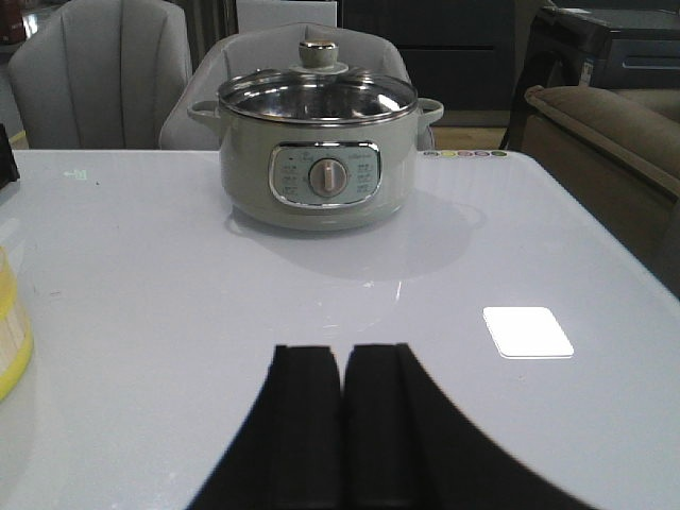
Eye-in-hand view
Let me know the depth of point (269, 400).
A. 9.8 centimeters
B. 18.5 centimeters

A

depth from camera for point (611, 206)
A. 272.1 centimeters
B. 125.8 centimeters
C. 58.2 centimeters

B

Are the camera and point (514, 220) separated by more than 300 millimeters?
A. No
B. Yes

B

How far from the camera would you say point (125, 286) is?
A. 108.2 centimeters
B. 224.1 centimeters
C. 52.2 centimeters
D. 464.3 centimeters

C

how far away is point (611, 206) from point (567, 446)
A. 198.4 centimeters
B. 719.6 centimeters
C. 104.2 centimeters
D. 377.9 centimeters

C

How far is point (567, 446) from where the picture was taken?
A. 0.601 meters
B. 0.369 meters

B

